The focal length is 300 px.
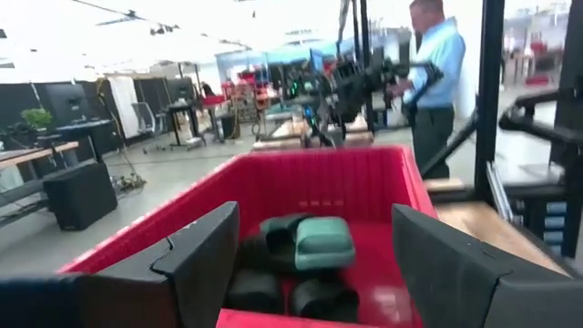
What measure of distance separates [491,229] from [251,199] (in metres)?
0.588

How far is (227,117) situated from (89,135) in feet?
8.771

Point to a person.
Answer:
(433, 82)

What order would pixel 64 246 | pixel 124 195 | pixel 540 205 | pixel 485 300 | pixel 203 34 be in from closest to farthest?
1. pixel 485 300
2. pixel 540 205
3. pixel 64 246
4. pixel 124 195
5. pixel 203 34

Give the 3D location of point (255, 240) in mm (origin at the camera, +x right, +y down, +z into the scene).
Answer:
(-81, 157, 624)

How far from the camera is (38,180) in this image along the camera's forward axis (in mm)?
2909

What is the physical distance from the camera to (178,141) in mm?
6116

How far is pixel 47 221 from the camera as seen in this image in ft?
10.675

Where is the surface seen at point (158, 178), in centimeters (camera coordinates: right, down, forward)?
(-202.1, 16.8, 440.2)

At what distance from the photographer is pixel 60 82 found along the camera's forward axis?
334.9 cm

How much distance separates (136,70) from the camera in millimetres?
5315

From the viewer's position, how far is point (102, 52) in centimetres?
488.5

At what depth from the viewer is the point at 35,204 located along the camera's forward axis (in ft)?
9.606

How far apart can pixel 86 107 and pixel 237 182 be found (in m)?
3.882

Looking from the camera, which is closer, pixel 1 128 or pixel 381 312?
pixel 381 312

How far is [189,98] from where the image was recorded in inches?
227.13

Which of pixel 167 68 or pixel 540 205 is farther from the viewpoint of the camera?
pixel 167 68

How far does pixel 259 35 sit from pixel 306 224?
219.43 inches
